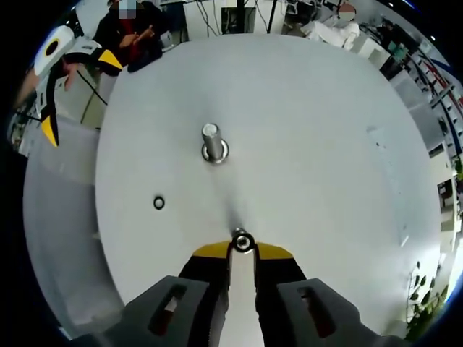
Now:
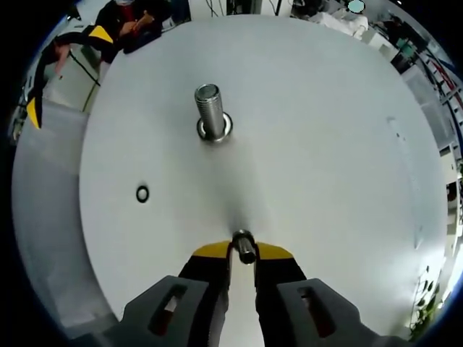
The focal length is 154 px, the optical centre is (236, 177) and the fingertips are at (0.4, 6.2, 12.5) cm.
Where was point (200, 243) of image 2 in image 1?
[201, 244]
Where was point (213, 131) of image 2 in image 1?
[214, 155]
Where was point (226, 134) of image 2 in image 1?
[224, 157]
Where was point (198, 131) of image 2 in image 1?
[202, 154]
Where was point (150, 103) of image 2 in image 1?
[158, 125]
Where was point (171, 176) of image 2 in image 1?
[181, 188]
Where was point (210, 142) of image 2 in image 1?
[212, 163]
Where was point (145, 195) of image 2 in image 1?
[162, 204]
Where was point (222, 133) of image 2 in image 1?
[221, 156]
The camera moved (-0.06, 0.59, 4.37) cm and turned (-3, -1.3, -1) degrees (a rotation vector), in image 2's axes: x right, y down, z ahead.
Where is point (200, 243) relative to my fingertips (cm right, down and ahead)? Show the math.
Match in image 1: (201, 244)
Lens distortion: small
Corrected for the turn = (201, 244) rotated by (3, 1.3, 1) degrees = (204, 234)
Parallax in y = 234 - 243 = -9 px, too small to triangulate
Estimated depth ≈ 13.3 cm
Right of the camera ≈ -3.5 cm
Down from the camera ≈ 6.3 cm
From the fingertips = (right, down, depth) - fingertips = (-3.5, 6.3, 13.3) - (0.4, 6.2, 12.5) = (-3.9, 0.1, 0.8) cm
If I closed now, would that point be between the fingertips? maybe
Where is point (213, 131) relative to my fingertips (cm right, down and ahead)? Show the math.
Match in image 1: (214, 155)
Lens distortion: too large to triangulate
Estimated depth ≈ 13.3 cm
Right of the camera ≈ -2.1 cm
Down from the camera ≈ -4.1 cm
From the fingertips = (right, down, depth) - fingertips = (-2.1, -4.1, 13.3) - (0.4, 6.2, 12.5) = (-2.5, -10.3, 0.8) cm
If I closed now, would that point be between the fingertips? no
